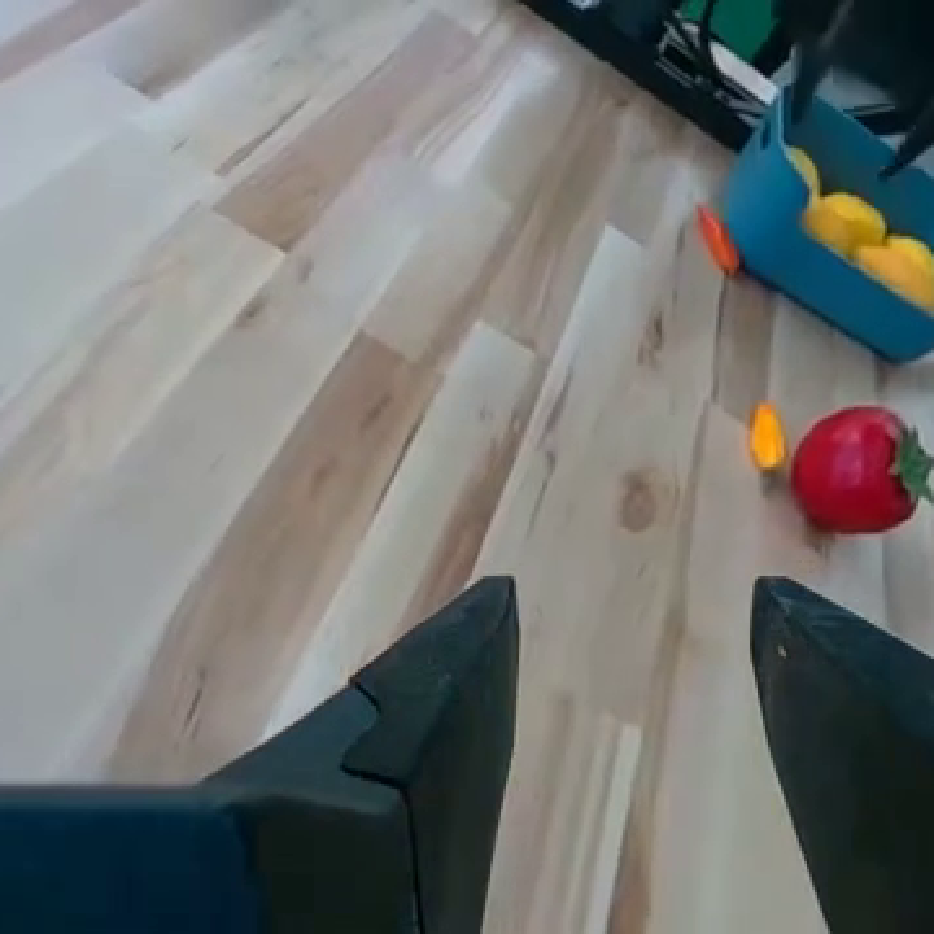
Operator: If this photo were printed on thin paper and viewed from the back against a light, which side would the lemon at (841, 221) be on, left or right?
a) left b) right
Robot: a
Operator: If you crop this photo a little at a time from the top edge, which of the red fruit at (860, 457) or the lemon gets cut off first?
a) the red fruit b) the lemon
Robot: b
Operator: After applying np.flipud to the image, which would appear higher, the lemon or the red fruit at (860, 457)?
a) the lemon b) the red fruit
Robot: b
